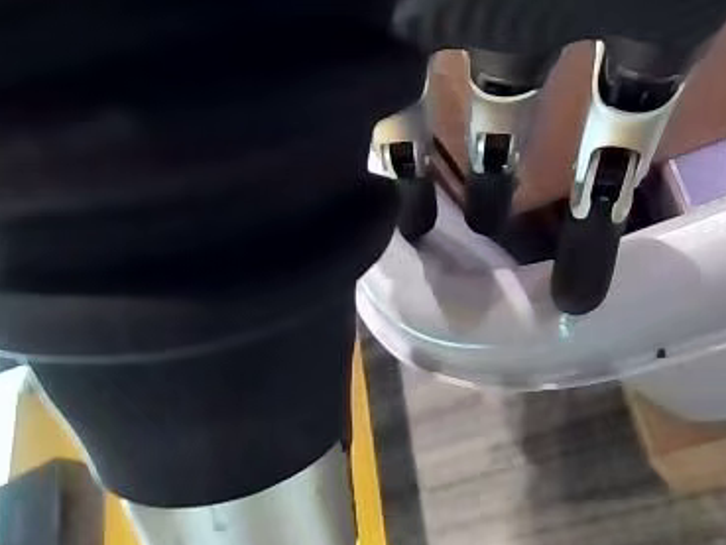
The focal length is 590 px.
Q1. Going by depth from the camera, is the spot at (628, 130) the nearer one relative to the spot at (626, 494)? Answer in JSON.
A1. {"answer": true}

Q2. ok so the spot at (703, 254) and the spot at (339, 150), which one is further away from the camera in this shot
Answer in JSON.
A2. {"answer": "spot at (703, 254)"}

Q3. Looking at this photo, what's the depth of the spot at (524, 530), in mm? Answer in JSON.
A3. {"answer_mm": 565}

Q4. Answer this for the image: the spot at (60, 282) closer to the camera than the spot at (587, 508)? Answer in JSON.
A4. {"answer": true}

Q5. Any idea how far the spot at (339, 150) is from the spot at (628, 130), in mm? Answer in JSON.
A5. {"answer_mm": 70}

